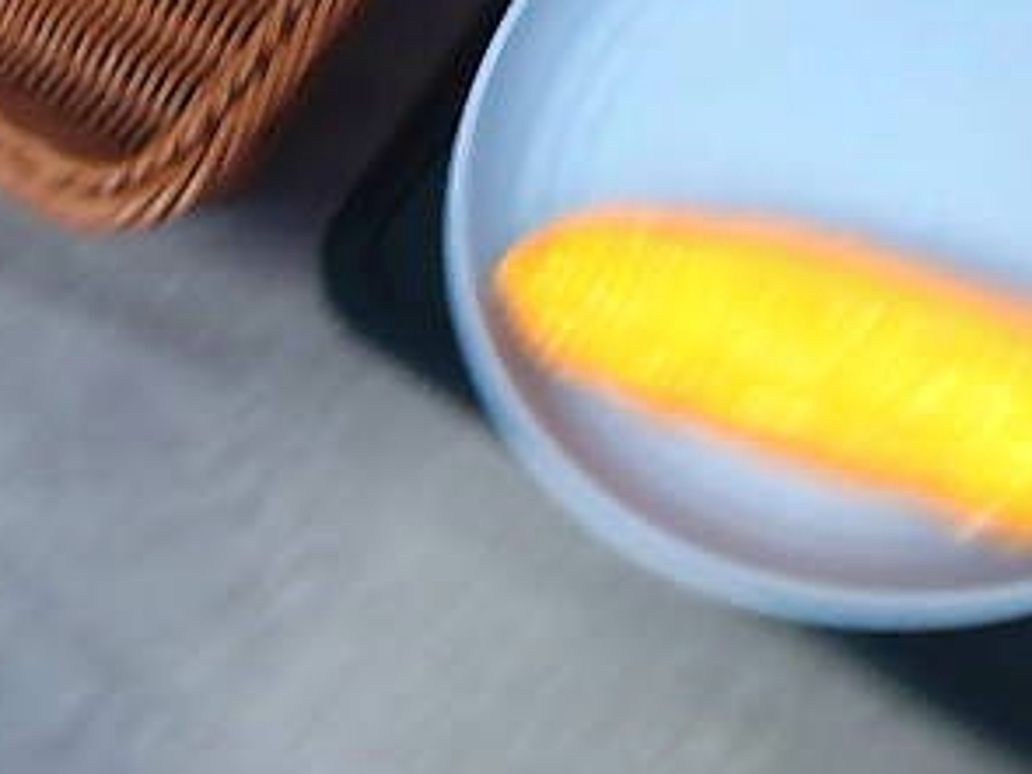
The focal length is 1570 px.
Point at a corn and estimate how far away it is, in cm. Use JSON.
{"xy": [816, 348], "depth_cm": 31.1}
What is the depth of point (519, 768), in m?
0.35
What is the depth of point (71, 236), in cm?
43.2
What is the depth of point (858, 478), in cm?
31.7
